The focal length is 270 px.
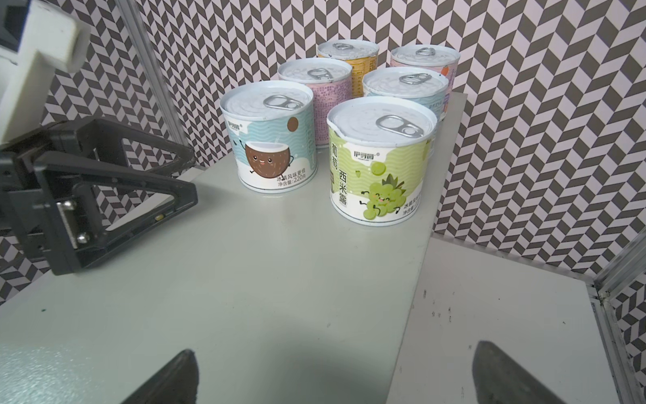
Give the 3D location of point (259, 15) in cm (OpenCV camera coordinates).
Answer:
(-12.9, -35.3, 55.0)

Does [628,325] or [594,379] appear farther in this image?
[628,325]

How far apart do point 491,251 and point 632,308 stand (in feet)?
0.75

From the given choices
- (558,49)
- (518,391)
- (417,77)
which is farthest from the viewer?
(558,49)

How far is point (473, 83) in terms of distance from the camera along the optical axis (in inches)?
18.47

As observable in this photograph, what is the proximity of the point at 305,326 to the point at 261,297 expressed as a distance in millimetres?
31

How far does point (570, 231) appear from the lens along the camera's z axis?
53.0cm

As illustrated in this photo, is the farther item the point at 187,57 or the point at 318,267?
the point at 187,57

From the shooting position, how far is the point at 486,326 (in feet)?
1.55

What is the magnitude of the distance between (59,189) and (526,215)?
2.250ft

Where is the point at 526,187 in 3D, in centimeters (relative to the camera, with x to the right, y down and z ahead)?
(38.6, -2.5, 52.2)

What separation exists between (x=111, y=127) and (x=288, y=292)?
0.679ft

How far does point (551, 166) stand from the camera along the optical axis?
0.49 meters

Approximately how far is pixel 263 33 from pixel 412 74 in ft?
1.43

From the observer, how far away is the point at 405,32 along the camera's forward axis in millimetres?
468

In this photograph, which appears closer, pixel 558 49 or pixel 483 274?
pixel 558 49

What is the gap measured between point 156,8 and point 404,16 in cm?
57.5

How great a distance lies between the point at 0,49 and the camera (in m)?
0.15

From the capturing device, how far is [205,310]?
15.0cm

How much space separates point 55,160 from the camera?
14.9 centimetres

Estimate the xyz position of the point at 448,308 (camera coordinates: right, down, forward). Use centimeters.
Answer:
(22.7, 18.3, 49.4)

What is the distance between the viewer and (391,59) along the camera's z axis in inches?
11.51

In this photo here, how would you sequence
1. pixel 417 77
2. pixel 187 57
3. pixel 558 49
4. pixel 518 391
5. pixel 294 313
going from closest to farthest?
pixel 518 391
pixel 294 313
pixel 417 77
pixel 558 49
pixel 187 57
